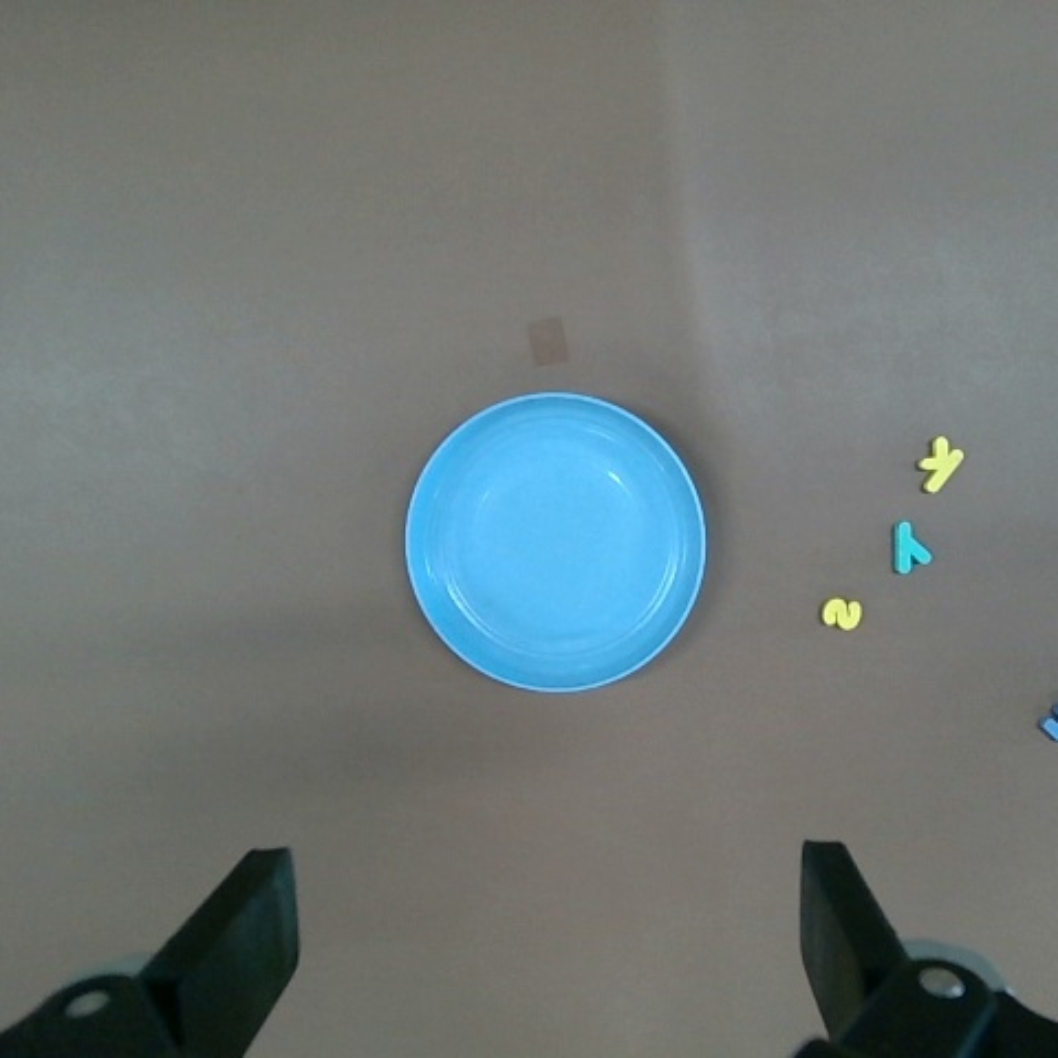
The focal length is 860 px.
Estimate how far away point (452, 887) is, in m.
0.610
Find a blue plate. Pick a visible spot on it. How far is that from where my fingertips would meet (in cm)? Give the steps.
Where the fingertips would meet: pixel (552, 861), depth: about 16.4 cm
Blue plate: pixel (558, 534), depth: about 57.9 cm
Forward = object depth - fingertip depth = 57.9 - 16.4 = 41.5 cm
Right of the fingertips: about -2.2 cm
Down from the fingertips: about -6.5 cm
Total distance = sqrt(forward^2 + right^2 + down^2) = sqrt(41.5^2 + (-2.2)^2 + (-6.5)^2) = 42.1 cm
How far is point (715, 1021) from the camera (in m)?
0.615
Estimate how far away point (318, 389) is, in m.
0.578
